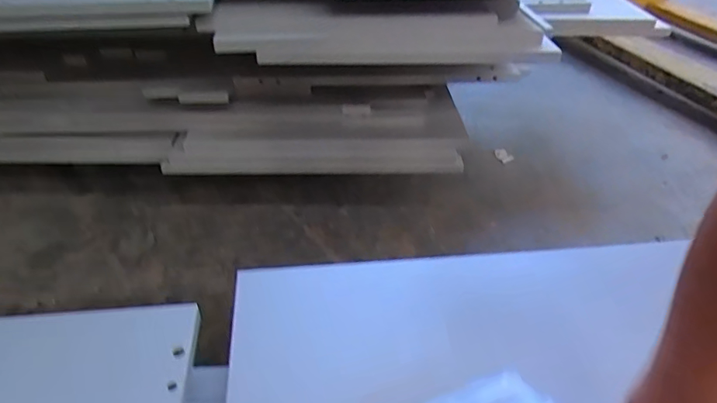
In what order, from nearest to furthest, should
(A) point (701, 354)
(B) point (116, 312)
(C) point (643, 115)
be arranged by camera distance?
(A) point (701, 354), (B) point (116, 312), (C) point (643, 115)

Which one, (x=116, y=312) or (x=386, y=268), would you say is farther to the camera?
(x=386, y=268)

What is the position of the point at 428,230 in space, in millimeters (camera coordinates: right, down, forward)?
(135, 56, 943)

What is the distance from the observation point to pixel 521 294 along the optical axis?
522 millimetres

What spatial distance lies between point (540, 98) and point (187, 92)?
0.986m

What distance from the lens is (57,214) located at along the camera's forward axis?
0.956 m

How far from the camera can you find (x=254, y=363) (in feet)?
1.466

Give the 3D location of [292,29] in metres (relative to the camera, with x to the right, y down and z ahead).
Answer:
(-0.095, -0.247, 0.707)

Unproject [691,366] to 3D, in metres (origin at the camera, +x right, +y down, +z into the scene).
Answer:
(0.201, 0.099, 0.296)

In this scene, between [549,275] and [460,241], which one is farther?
[460,241]

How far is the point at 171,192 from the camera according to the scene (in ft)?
3.421

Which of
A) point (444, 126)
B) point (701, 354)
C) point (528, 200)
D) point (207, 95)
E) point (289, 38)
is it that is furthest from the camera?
point (528, 200)

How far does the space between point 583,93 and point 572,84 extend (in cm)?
4.3

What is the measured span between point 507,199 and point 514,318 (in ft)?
2.050

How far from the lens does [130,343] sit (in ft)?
1.420

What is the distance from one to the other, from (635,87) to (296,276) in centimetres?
141.3

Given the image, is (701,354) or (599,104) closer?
(701,354)

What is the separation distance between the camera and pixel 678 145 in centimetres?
123.3

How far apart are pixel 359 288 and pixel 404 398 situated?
0.377 ft

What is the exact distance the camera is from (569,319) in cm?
52.4

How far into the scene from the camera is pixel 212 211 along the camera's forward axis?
976mm

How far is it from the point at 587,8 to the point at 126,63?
98.0cm

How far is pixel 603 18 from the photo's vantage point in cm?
105.9
